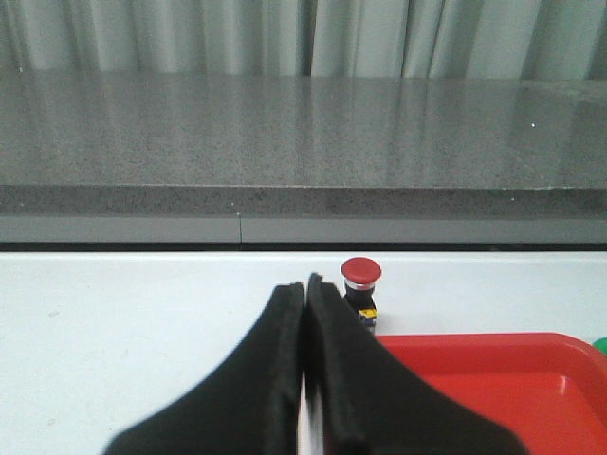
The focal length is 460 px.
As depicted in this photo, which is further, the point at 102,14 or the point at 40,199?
the point at 102,14

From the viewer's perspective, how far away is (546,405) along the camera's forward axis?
404 mm

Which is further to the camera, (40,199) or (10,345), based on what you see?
(40,199)

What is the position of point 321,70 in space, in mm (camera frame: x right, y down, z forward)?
(37, -298, 1023)

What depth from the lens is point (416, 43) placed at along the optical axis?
39.64 inches

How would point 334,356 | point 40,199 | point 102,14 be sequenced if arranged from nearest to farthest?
point 334,356 → point 40,199 → point 102,14

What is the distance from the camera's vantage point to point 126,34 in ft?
3.35

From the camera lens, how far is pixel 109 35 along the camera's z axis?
100.1cm

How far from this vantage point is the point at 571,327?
485 millimetres

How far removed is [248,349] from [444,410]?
3.6cm

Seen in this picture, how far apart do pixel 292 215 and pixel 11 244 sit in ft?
1.18

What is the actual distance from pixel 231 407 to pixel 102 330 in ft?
1.52

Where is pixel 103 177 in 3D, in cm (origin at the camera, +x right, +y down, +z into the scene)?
(-24.4, -3.5, 56.9)

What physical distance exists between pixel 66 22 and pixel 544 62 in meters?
1.04

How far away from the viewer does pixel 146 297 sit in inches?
20.62

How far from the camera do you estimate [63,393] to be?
16.12 inches

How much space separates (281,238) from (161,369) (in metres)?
0.23

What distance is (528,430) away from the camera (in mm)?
383

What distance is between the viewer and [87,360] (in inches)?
17.39

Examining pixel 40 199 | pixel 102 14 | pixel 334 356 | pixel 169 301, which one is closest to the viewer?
pixel 334 356

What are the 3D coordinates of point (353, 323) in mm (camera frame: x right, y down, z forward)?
(10, 24, 97)

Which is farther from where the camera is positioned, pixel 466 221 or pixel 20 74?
pixel 20 74

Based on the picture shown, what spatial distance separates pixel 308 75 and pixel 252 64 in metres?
0.13
